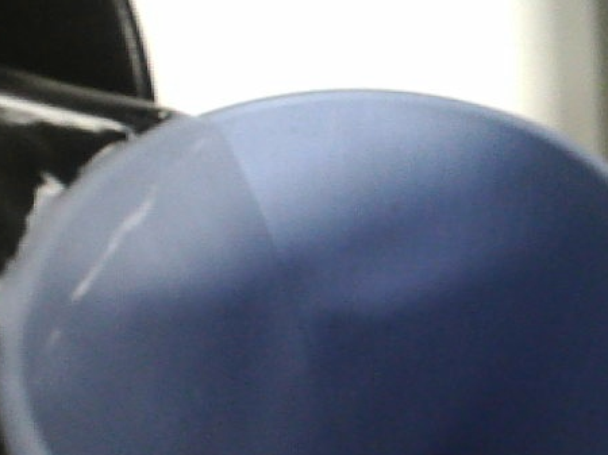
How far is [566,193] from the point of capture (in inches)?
3.77

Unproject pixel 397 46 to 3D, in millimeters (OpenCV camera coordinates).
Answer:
(51, -99, 359)

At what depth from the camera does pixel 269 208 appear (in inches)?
4.87

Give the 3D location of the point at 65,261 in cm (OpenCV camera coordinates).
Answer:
(-3.2, 0.5, 9.1)

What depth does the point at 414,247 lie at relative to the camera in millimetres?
122

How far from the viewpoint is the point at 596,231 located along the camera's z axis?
0.091m

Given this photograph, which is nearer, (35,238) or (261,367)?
(35,238)

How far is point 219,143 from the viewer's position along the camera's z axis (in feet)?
0.390

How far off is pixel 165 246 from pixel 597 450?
7.2 cm

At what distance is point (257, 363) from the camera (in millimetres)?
130

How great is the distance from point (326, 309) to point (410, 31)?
0.850 ft

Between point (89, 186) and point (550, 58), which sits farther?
point (550, 58)

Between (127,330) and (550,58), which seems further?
(550,58)

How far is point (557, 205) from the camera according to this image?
0.097 meters

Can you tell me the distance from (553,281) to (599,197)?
16mm

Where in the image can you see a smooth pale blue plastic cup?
(353, 328)

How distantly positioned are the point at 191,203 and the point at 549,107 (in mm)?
264

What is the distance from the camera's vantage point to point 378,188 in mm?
118
